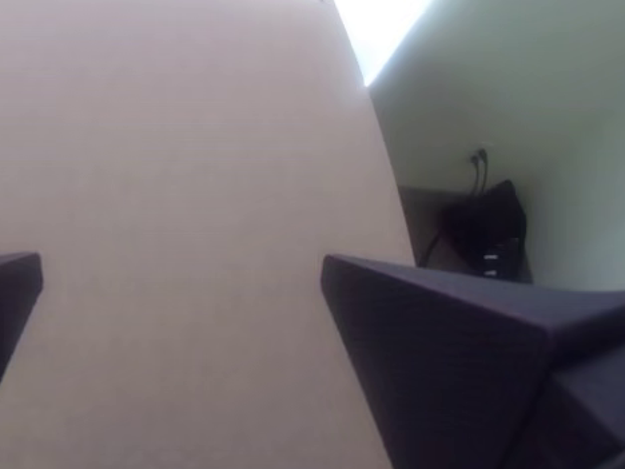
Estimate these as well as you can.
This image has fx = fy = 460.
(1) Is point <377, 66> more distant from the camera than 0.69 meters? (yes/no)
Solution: Yes.
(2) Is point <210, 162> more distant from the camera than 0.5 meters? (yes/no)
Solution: No.
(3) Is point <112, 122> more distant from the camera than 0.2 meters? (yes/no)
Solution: Yes.
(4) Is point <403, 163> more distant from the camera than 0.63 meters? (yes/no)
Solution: Yes.
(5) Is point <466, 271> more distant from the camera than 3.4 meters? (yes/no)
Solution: No.
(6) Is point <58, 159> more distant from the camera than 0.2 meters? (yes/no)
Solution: Yes.
